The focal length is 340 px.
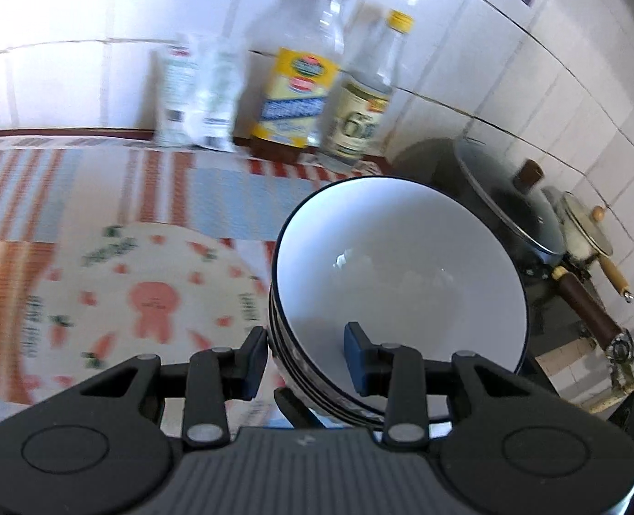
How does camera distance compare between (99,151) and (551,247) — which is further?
(551,247)

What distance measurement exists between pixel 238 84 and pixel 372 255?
0.33m

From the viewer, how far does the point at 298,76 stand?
0.36 meters

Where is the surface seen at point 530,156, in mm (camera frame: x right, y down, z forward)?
(507, -234, 671)

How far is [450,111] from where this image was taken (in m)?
0.53

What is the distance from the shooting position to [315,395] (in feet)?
0.41

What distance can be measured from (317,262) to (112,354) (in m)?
0.18

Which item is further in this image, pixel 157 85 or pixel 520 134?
pixel 520 134

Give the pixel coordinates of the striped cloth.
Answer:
[1,191]

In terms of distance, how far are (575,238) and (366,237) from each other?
2.431ft

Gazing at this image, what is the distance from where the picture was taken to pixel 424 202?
0.543ft

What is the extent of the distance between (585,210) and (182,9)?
950 mm

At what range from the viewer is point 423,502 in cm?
4.3

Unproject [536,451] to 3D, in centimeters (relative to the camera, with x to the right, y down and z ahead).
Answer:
(4.3, 3.8, 4.8)

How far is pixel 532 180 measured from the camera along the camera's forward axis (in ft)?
1.42

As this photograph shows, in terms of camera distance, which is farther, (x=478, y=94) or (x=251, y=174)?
(x=478, y=94)

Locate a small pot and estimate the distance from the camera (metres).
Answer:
(585, 232), 0.602 metres

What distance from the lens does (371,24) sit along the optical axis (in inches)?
14.71

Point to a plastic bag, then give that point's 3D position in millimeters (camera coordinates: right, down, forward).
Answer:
(199, 99), at (-144, -195, 373)

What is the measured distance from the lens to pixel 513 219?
15.56 inches

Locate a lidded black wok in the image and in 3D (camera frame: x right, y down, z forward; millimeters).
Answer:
(506, 209), at (253, -62, 402)
